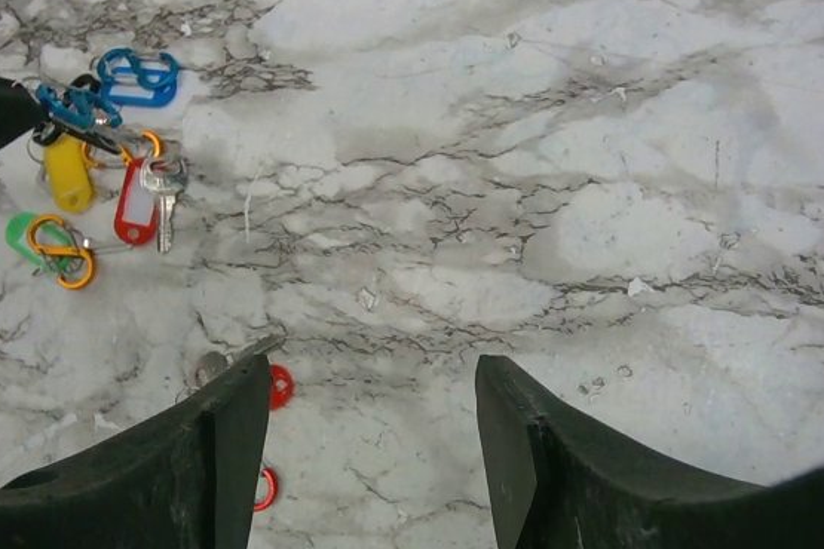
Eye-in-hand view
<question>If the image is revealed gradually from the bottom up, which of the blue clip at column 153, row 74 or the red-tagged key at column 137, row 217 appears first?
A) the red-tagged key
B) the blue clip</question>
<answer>A</answer>
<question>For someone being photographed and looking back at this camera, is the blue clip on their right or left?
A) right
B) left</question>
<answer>A</answer>
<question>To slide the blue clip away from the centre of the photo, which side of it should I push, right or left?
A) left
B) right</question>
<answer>B</answer>
